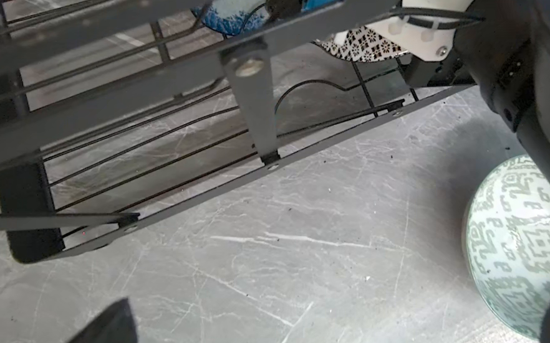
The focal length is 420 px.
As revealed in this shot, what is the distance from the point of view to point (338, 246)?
0.346 meters

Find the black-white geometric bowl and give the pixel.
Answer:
[366,48]

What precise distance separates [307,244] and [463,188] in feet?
0.453

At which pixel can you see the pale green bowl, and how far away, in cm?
(528, 244), 33.4 cm

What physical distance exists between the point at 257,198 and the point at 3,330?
0.189 meters

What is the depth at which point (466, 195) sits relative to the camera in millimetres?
345

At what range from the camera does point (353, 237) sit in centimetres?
34.6

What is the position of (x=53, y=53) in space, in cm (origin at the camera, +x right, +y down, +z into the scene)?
(-4.7, -2.5, 9.6)

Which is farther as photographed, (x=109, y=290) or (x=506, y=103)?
(x=109, y=290)

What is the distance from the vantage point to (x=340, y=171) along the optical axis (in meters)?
0.350

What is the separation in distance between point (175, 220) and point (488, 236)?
0.819 feet

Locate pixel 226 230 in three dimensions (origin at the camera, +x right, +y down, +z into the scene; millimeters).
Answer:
(-34, 40, 350)

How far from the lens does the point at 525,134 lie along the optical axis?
15.8cm

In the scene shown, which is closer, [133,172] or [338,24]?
[338,24]

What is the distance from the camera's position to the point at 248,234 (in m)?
0.349

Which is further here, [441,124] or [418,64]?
[441,124]

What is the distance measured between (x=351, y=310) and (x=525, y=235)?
0.155 m

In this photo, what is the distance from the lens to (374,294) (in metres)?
0.343

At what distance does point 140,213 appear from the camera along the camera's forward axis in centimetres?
35.0
